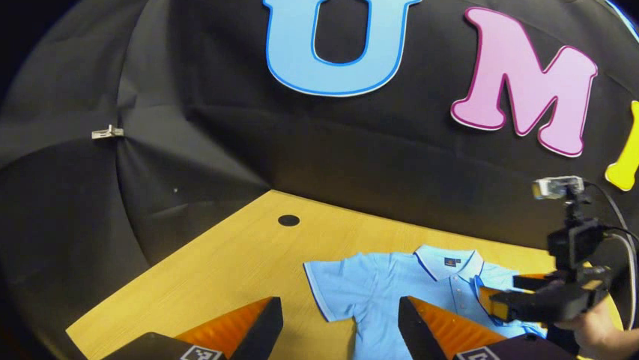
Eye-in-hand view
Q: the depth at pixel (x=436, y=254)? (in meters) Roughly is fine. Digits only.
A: 0.46
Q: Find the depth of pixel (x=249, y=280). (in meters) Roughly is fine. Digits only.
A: 0.37
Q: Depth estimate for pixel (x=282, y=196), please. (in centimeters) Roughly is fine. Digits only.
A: 69
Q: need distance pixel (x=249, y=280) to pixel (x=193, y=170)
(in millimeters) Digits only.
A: 418
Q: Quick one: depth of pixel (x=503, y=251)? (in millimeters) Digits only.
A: 459
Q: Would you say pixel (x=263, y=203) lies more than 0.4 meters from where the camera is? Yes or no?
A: Yes
